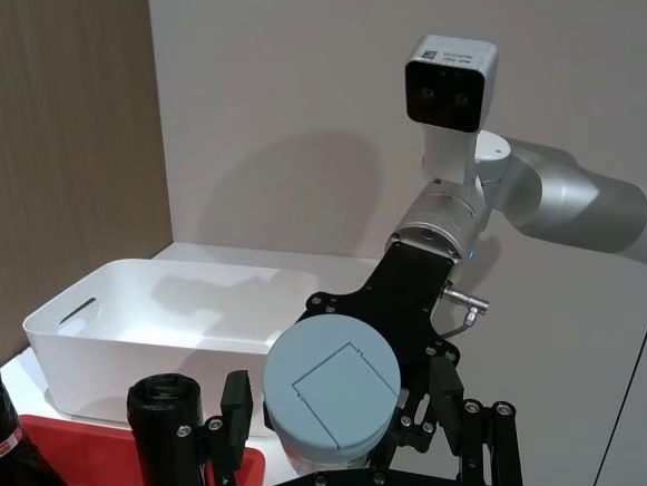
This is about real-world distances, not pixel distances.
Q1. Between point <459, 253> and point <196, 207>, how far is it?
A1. 75.4 cm

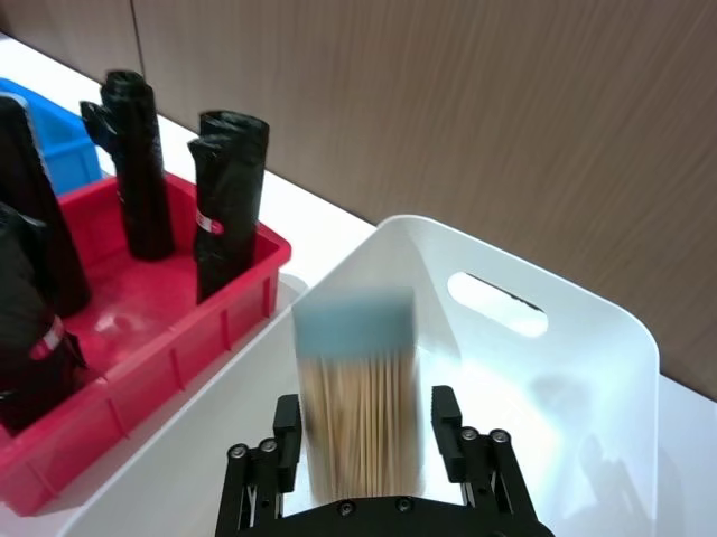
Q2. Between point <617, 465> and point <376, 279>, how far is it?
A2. 19.2 cm

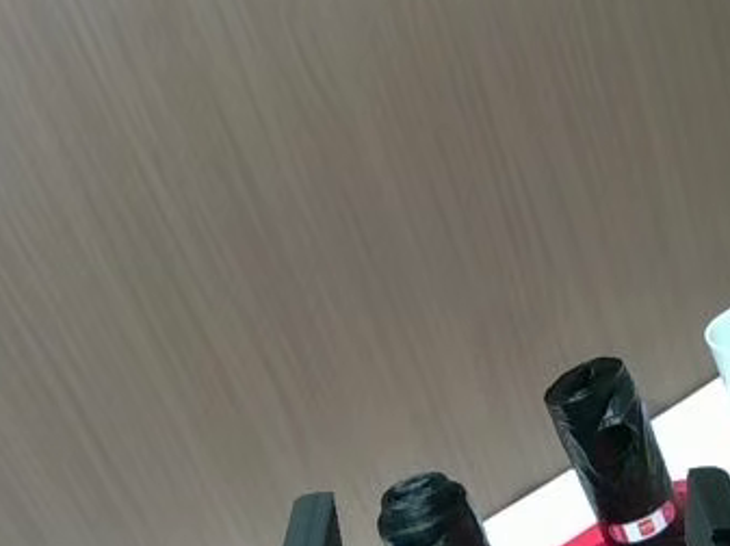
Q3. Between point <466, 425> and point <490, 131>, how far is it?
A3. 20.3 cm

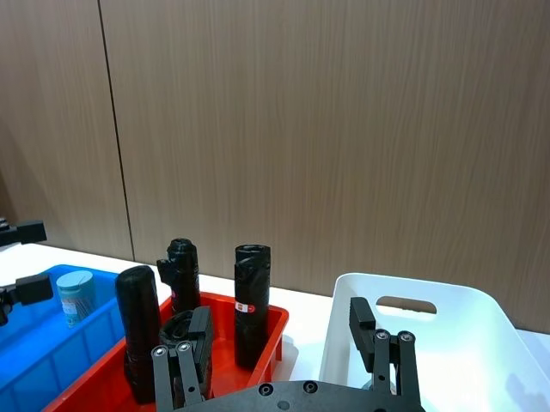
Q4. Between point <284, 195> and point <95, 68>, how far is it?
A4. 42.5 cm

